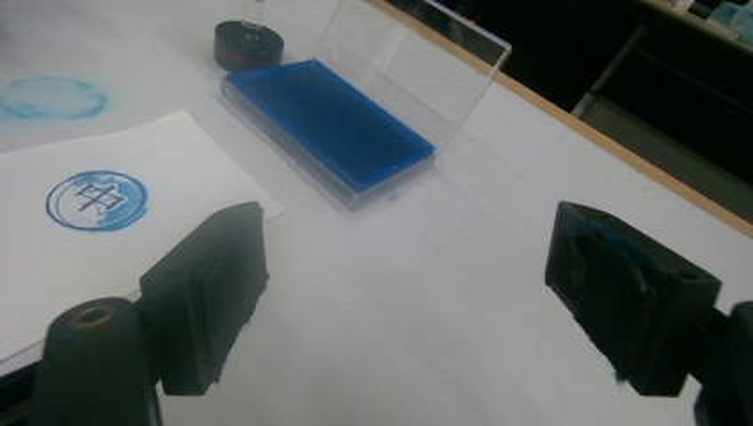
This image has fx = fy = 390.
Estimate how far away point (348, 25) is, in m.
0.305
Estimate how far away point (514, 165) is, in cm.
32.4
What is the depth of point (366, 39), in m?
0.302
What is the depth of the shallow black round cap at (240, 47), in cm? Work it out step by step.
True size ≈ 5.0 cm
Endpoints: (215, 47), (283, 47)
Size in pixels = 283 − 215 = 68 px
Depth = focal length × true size ÷ size in pixels = 390 × 5.0 ÷ 68 = 28.7 cm
